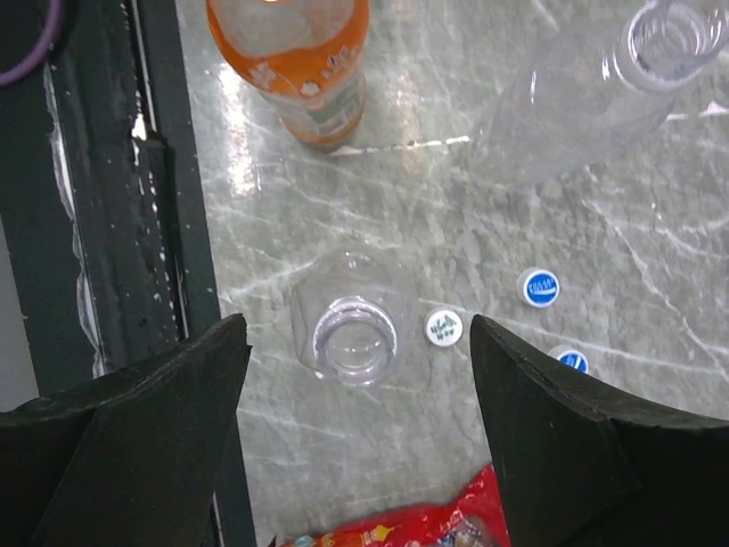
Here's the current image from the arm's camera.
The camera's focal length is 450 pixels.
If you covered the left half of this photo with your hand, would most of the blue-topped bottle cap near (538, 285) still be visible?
Yes

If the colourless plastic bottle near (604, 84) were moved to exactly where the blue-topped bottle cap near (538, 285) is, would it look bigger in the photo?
No

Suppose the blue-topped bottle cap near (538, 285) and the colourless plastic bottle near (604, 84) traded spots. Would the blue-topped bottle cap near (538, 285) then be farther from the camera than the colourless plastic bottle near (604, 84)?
No

